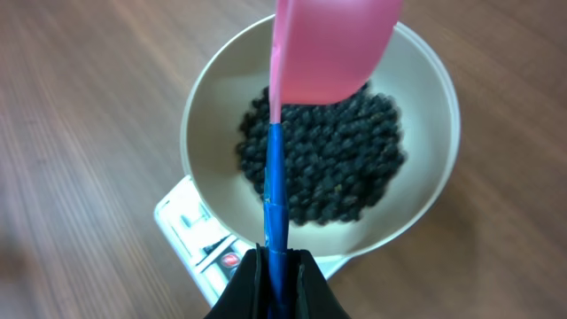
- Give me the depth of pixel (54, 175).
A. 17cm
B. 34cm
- B.
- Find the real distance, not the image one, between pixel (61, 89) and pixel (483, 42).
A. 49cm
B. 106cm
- A.
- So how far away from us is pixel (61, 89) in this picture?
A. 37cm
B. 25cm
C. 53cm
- A.
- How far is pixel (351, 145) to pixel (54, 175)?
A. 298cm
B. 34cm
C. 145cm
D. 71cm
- B.
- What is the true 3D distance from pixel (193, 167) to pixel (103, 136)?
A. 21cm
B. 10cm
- A.
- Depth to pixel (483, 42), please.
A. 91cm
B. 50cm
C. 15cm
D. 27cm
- D.
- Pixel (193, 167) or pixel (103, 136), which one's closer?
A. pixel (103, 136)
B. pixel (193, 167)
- B.
